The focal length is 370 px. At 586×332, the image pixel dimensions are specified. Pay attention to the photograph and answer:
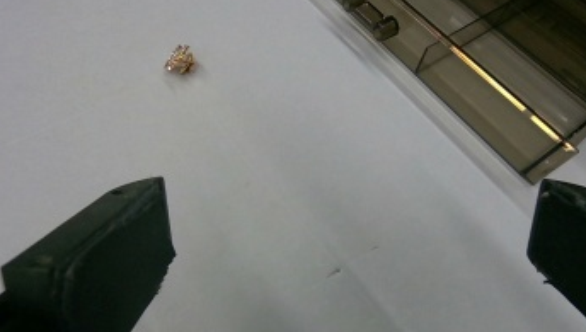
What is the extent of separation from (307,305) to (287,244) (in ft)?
0.078

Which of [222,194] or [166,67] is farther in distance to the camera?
[166,67]

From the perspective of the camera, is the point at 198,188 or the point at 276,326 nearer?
the point at 276,326

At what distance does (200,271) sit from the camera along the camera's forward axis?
0.136 m

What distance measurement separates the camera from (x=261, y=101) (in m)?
0.176

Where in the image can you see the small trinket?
[179,60]

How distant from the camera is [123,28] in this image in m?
0.195

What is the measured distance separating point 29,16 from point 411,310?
226 mm

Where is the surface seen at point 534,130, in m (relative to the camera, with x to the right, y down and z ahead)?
(0.118, -0.017, 0.173)

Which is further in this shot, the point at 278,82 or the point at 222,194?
the point at 278,82

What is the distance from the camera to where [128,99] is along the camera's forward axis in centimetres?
17.2

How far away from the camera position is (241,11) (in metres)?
0.207

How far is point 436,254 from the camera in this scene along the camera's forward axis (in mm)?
143

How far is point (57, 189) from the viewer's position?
0.149 metres

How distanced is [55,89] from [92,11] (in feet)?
0.176

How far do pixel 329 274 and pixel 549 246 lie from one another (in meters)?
0.076

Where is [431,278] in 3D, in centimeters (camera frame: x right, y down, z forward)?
(5.3, 4.3, 13.8)

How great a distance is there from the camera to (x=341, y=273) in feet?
0.451
